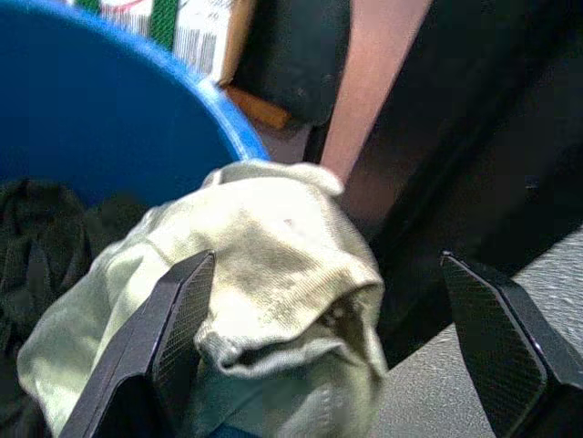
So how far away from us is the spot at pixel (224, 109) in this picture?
Close to 17.9 cm.
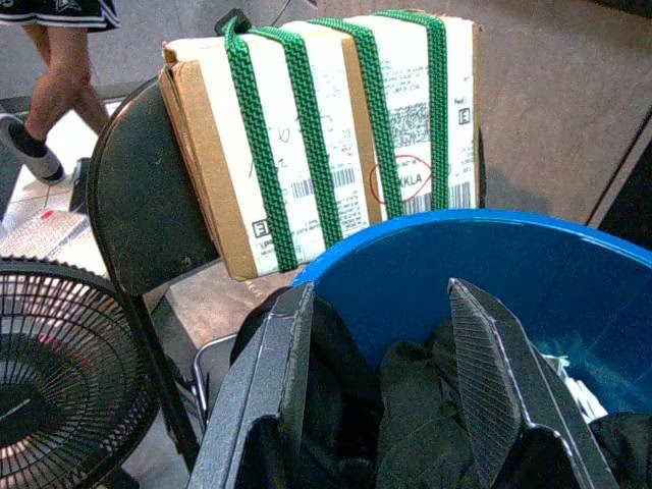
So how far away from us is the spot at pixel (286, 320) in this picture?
Close to 8.8 cm.
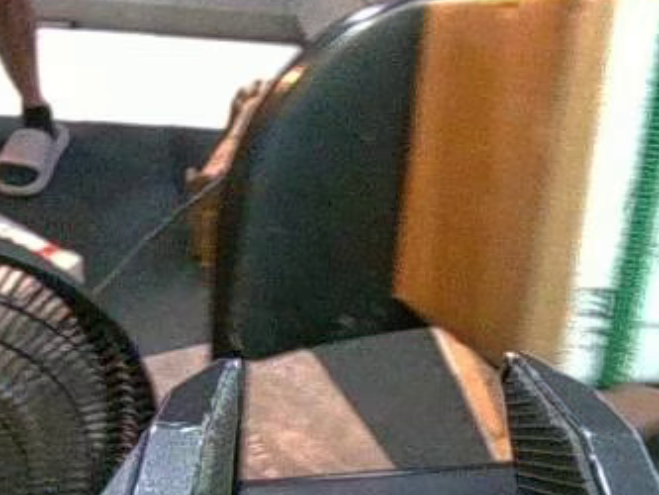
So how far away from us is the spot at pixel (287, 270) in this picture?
Close to 41.5 cm.
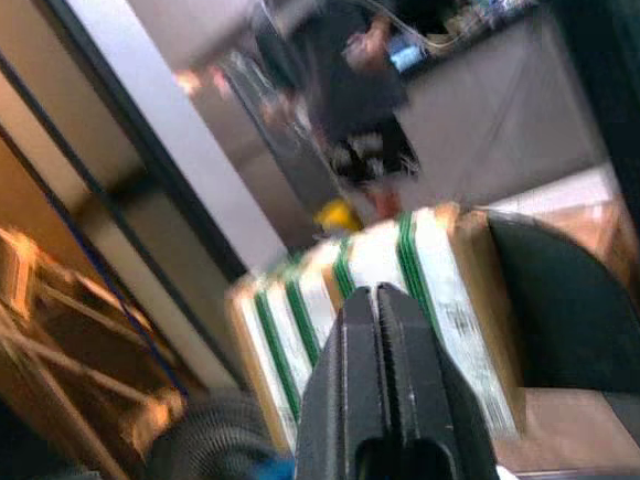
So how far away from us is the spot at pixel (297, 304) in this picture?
Close to 38.9 cm.
